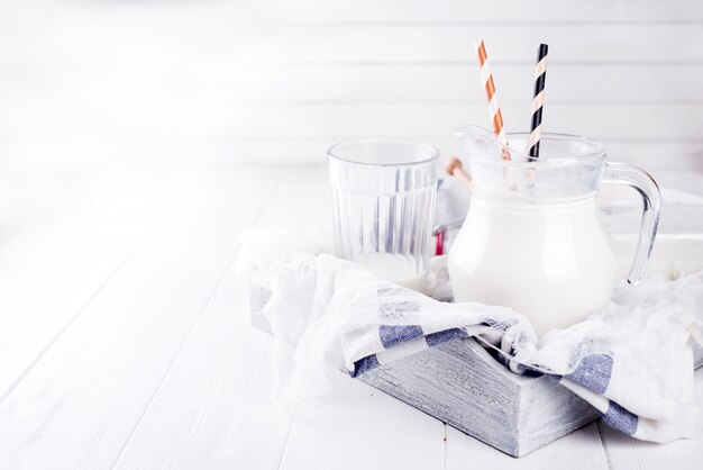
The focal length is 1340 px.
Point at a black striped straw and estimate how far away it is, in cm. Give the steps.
Location: (538, 100)
Edges: (533, 156), (542, 44)
Apparent size = √((542 − 533)² + (156 − 44)²) = 112 px
Actual size ≈ 7.4 cm
Depth = focal length × actual size / apparent size = 1340 × 7.4 / 112 = 88.5 cm
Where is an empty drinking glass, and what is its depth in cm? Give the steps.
Location: (384, 206)
Edges: (373, 139), (399, 283)
Apparent size = √((399 − 373)² + (283 − 139)²) = 146 px
Actual size ≈ 10.9 cm
Depth = focal length × actual size / apparent size = 1340 × 10.9 / 146 = 100.0 cm
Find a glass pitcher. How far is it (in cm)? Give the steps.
Location: (542, 227)
Edges: (538, 333), (554, 135)
Apparent size = √((554 − 538)² + (333 − 135)²) = 199 px
Actual size ≈ 13.2 cm
Depth = focal length × actual size / apparent size = 1340 × 13.2 / 199 = 88.9 cm
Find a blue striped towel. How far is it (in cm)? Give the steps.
Location: (414, 322)
Edges: (266, 312), (691, 362)
Apparent size = √((691 − 266)² + (362 − 312)²) = 428 px
Actual size ≈ 27.8 cm
Depth = focal length × actual size / apparent size = 1340 × 27.8 / 428 = 87.0 cm
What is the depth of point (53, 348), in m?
1.035
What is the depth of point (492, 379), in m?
0.846
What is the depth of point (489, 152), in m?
0.916
